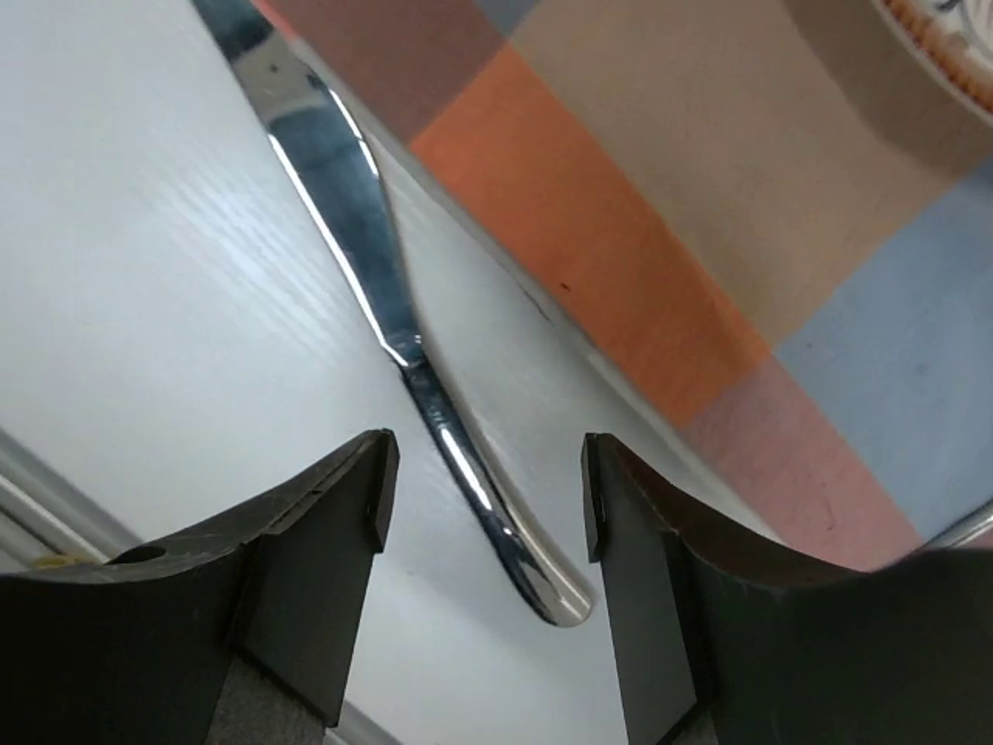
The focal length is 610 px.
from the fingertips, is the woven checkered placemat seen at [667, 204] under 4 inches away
Yes
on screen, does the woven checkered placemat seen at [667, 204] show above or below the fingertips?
Above
